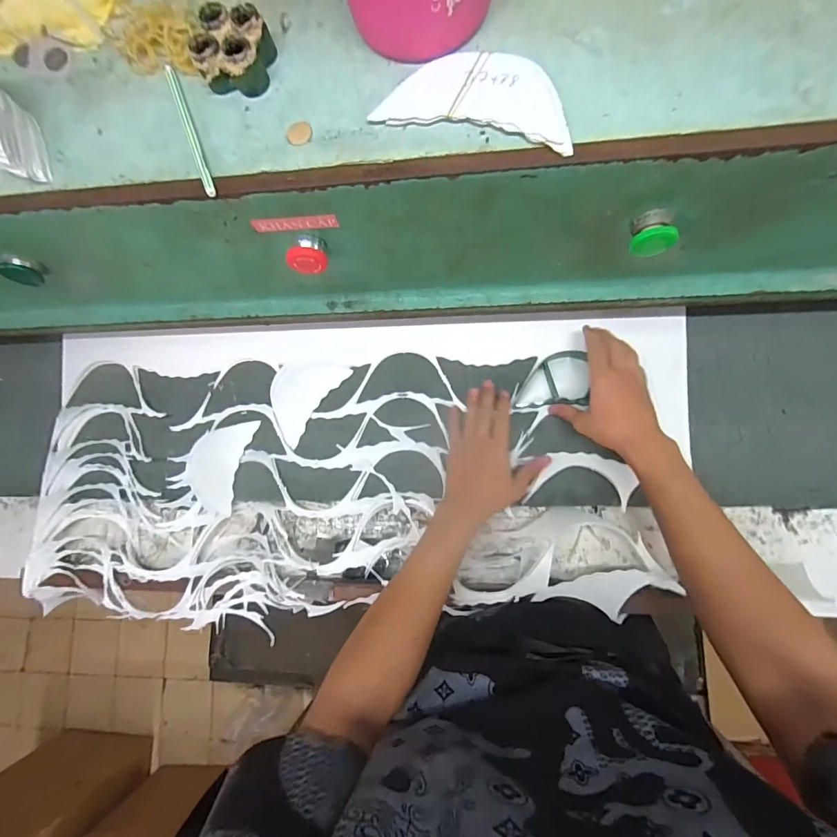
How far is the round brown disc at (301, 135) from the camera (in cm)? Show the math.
Endpoints: (286, 133), (312, 133)
Real span ~ 2.2 cm
Span in pixels = 312 - 286 = 26 px
Focal length ~ 420 px
Depth = focal length * real span / span in pixels = 420 * 2.2 / 26 = 35.5 cm
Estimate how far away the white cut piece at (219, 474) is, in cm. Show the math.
Endpoints: (252, 421), (220, 517)
Real span ~ 14.9 cm
Span in pixels = sqrt((252 - 220)**2 + (517 - 421)**2) = 101 px
Depth = focal length * real span / span in pixels = 420 * 14.9 / 101 = 62.0 cm
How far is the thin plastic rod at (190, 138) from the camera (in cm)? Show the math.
Endpoints: (168, 64), (213, 198)
Real span ~ 11.8 cm
Span in pixels = sqrt((213 - 168)**2 + (198 - 64)**2) = 141 px
Depth = focal length * real span / span in pixels = 420 * 11.8 / 141 = 35.1 cm
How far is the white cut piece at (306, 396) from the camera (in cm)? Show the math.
Endpoints: (348, 367), (288, 446)
Real span ~ 14.4 cm
Span in pixels = sqrt((348 - 288)**2 + (446 - 367)**2) = 99 px
Depth = focal length * real span / span in pixels = 420 * 14.4 / 99 = 61.1 cm
